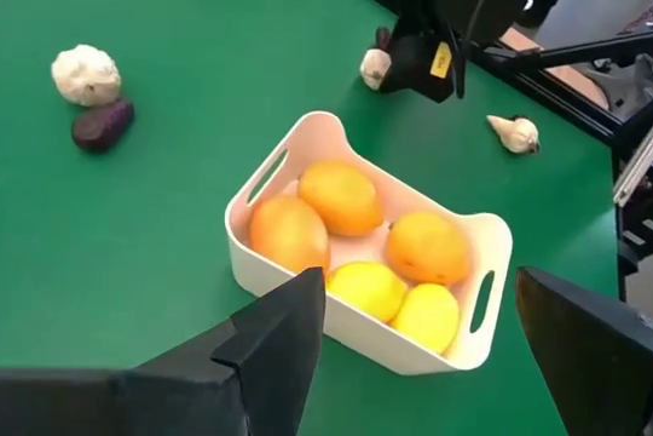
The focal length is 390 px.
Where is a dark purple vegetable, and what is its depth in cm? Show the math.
Location: (98, 127)
Endpoints: (79, 147), (127, 99)
Size in pixels = √((127 - 79)² + (147 - 99)²) = 68 px
Physical size ≈ 5.5 cm
Distance = focal length · physical size / size in pixels = 390 · 5.5 / 68 = 31.5 cm
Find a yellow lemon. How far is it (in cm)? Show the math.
Location: (362, 282)
Endpoints: (336, 268), (400, 302)
Size in pixels = √((400 - 336)² + (302 - 268)²) = 72 px
Physical size ≈ 5.5 cm
Distance = focal length · physical size / size in pixels = 390 · 5.5 / 72 = 29.8 cm
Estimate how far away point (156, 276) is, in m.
0.281
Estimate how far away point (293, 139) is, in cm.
29.8
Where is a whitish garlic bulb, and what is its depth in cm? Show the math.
Location: (375, 66)
Endpoints: (366, 82), (382, 51)
Size in pixels = √((382 - 366)² + (82 - 51)²) = 35 px
Physical size ≈ 3.9 cm
Distance = focal length · physical size / size in pixels = 390 · 3.9 / 35 = 43.5 cm
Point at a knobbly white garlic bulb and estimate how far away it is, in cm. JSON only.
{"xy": [85, 73], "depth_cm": 29.6}
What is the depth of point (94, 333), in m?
0.251
